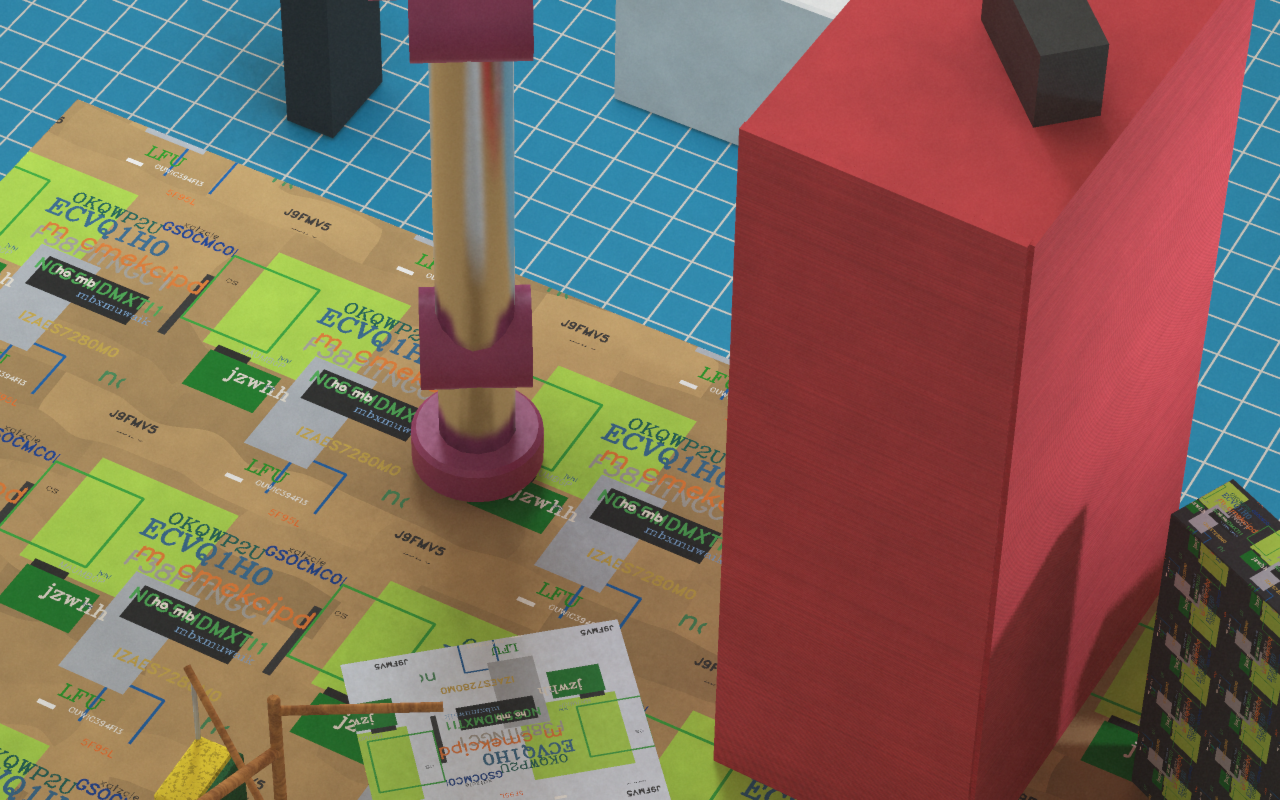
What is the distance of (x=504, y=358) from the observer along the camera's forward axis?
10.942 feet

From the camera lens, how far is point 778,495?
118.97 inches

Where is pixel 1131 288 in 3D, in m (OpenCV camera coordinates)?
(0.325, -0.074, 2.971)

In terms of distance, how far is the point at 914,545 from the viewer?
2.979 meters

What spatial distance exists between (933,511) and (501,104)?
16.94 inches

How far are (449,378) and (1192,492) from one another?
155.5cm

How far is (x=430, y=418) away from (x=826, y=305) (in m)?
0.643

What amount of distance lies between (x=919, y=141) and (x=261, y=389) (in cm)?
86.6

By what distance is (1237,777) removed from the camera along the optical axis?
3122 mm

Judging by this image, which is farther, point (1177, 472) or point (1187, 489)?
point (1187, 489)

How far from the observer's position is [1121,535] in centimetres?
320.6

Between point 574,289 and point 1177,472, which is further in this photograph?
point 574,289

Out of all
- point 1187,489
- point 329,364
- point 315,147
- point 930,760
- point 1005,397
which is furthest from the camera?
point 315,147

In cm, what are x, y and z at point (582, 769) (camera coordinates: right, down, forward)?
(-4.2, 26.8, 325.4)

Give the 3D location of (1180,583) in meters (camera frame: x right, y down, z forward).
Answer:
(0.370, 0.126, 3.072)

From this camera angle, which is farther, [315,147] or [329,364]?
[315,147]

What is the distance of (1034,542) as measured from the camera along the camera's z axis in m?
3.005

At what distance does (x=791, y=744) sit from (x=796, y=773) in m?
0.030

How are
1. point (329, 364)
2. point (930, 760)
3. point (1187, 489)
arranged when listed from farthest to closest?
1. point (1187, 489)
2. point (329, 364)
3. point (930, 760)

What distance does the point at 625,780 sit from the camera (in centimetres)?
324.7

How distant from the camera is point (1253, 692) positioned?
120.21 inches

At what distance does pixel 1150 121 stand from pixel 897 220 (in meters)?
0.192

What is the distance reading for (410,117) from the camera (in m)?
5.097
